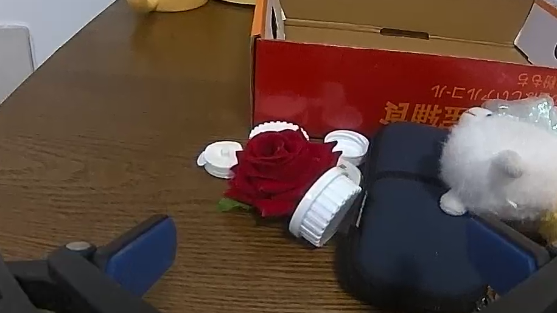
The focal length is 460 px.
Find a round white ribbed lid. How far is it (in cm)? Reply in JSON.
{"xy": [329, 198], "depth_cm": 21.1}
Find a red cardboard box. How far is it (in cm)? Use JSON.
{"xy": [360, 53], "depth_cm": 27.9}
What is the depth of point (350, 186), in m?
0.219
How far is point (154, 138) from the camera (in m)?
0.296
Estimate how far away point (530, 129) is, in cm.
21.6
